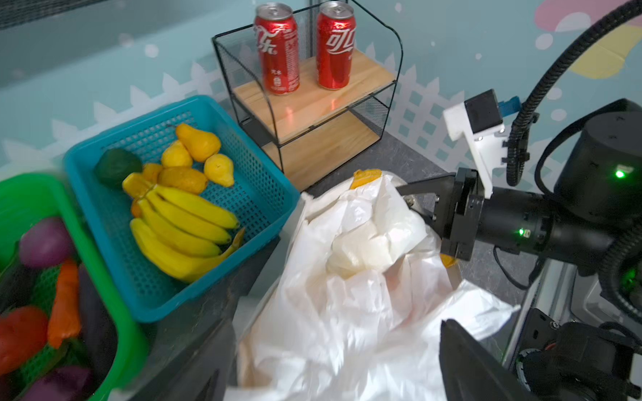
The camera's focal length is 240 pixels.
Query: What's the camera's distance to the blue basket at pixel (269, 197)?
Result: 478 mm
Query: Straight-line distance, the orange fruit at pixel (183, 179) to the blue basket at pixel (269, 197)?
Result: 168 mm
Query: Does the surface at (363, 95) sit beyond the 1000 mm mark from the camera?
Result: No
Query: Report the depth value at the plastic bag at pixel (343, 325).
Result: 184 mm
Query: distance from camera to the orange fruit at pixel (183, 179)?
Result: 481 mm
Query: what is distance between the plastic bag at pixel (343, 325) and the surface at (55, 84)
Result: 530 mm
Query: From where the camera stands, is the surface at (166, 256) or the surface at (400, 387) closer?
Result: The surface at (400, 387)
